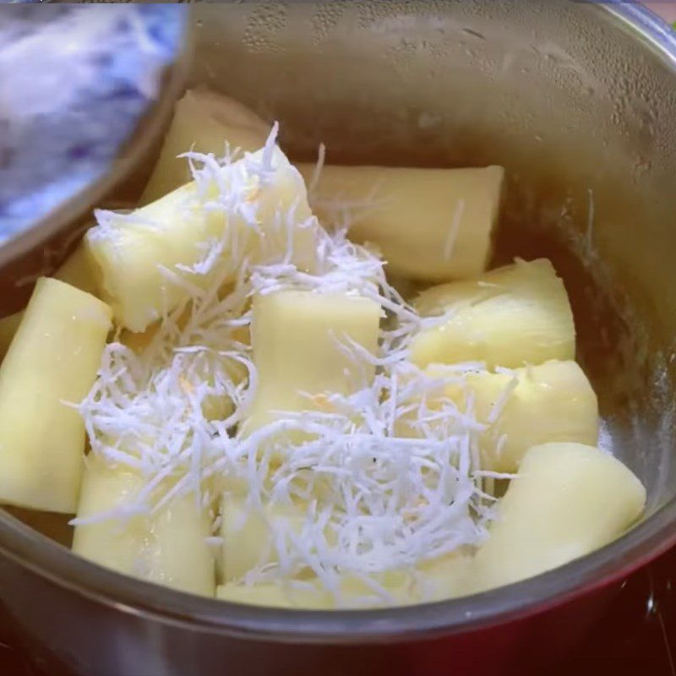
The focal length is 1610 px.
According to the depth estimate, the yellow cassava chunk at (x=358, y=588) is 42.9cm from the camera.
